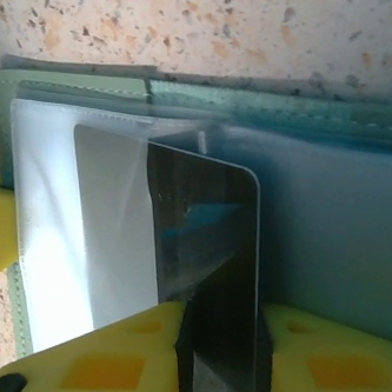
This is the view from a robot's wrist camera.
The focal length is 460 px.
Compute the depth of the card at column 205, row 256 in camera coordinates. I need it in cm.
9.1 cm
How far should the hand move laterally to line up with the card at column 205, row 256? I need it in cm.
left: 0.4 cm
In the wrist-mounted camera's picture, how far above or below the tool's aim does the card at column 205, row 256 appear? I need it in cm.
up: 1.4 cm
